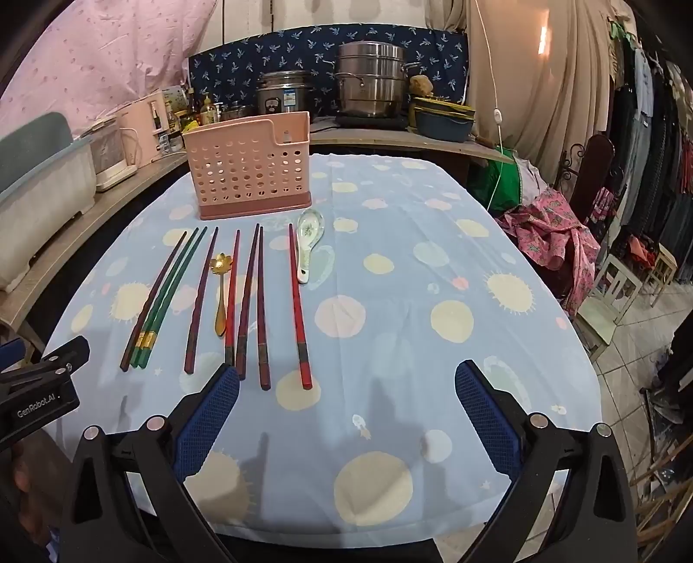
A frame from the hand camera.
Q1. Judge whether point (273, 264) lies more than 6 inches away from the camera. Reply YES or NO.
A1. YES

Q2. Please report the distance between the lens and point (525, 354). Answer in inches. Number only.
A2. 8.3

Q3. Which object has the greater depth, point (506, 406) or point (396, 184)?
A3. point (396, 184)

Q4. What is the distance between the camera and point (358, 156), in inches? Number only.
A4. 24.9

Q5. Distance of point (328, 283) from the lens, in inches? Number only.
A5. 10.8

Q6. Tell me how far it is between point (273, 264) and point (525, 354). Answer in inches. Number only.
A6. 11.1

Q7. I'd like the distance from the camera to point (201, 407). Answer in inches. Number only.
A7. 3.0

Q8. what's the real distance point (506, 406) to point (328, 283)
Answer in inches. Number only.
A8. 8.6

